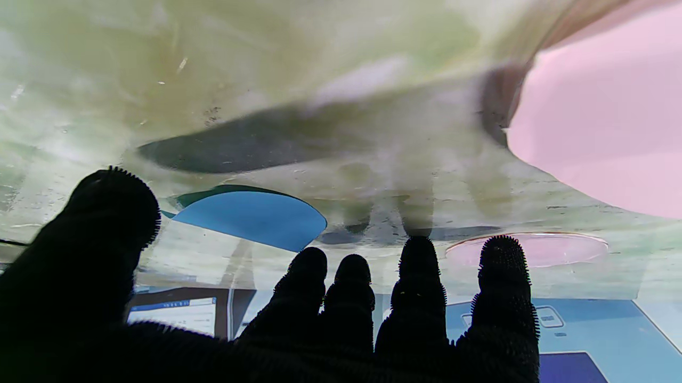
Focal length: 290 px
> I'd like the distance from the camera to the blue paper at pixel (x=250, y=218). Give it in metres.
0.151 metres
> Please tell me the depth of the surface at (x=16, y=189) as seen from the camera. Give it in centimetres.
14.2 centimetres
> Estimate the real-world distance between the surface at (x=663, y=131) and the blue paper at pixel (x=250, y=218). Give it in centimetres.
15.0 centimetres
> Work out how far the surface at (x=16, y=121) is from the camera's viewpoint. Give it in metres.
0.088 metres
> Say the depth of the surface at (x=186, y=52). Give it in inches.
2.4 inches
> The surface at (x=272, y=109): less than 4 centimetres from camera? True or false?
false
